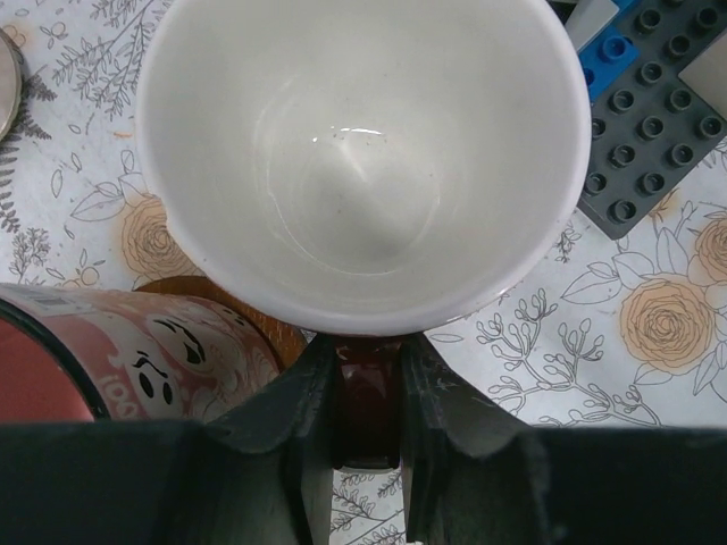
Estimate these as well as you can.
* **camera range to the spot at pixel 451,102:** 15.0 cm.
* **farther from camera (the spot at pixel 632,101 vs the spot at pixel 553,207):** The spot at pixel 632,101.
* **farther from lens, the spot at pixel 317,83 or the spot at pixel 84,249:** The spot at pixel 84,249.
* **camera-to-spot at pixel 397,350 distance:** 11.9 cm.
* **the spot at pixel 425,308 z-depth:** 11.2 cm.
